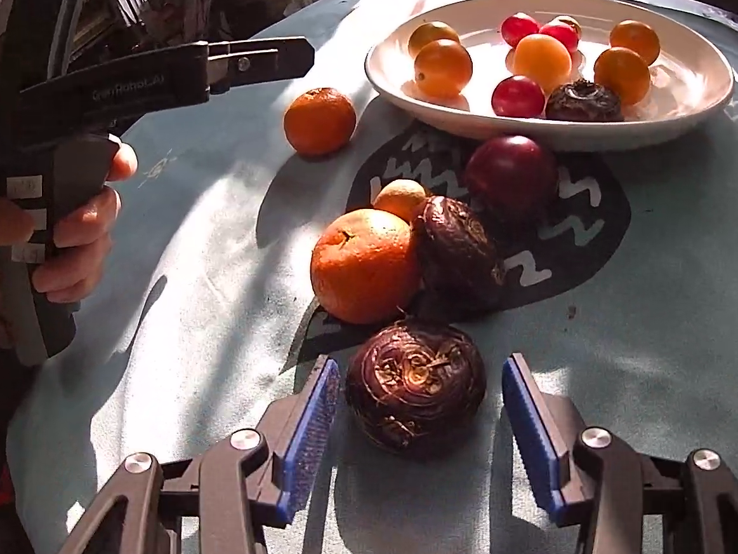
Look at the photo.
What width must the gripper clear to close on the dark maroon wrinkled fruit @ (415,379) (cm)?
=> The true width of the dark maroon wrinkled fruit @ (415,379) is 4.2 cm.
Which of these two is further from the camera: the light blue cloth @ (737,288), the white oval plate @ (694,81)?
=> From the camera's viewpoint, the farther of the light blue cloth @ (737,288) and the white oval plate @ (694,81) is the white oval plate.
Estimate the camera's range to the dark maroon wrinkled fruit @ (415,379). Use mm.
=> From the lens, the dark maroon wrinkled fruit @ (415,379) is about 111 mm away.
